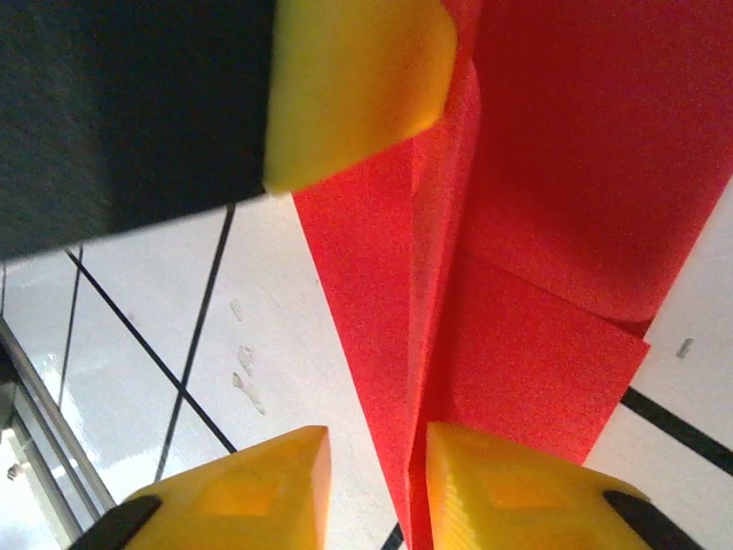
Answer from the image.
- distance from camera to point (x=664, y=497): 84 mm
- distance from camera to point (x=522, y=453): 74 mm
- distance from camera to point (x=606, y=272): 85 mm
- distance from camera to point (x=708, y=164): 75 mm
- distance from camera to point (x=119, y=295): 205 mm
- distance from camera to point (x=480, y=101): 94 mm
